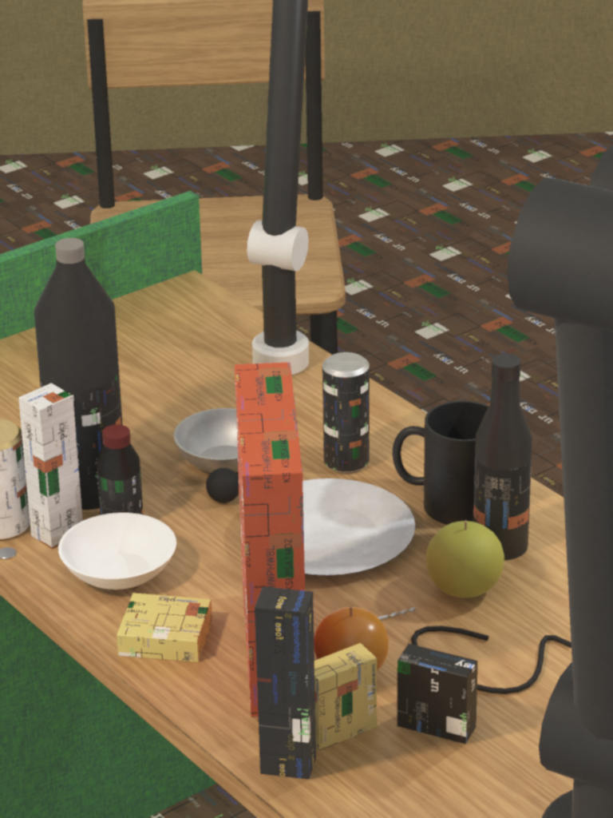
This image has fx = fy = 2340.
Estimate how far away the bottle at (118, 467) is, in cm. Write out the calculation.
Real size ≈ 9.8 cm
Opposite edges: (116, 424), (121, 512)
Apparent size = √((121 − 116)² + (512 − 424)²) = 88 px
Distance = focal length × real size ÷ apparent size = 2340 × 9.8 ÷ 88 = 260.6 cm
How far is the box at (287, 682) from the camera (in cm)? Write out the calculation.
Real size ≈ 5.3 cm
Opposite edges: (257, 683), (314, 682)
Apparent size = √((314 − 257)² + (683 − 682)²) = 57 px
Distance = focal length × real size ÷ apparent size = 2340 × 5.3 ÷ 57 = 217.6 cm
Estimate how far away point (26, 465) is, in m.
2.54
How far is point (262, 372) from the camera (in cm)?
232.4
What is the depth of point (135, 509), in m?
2.58
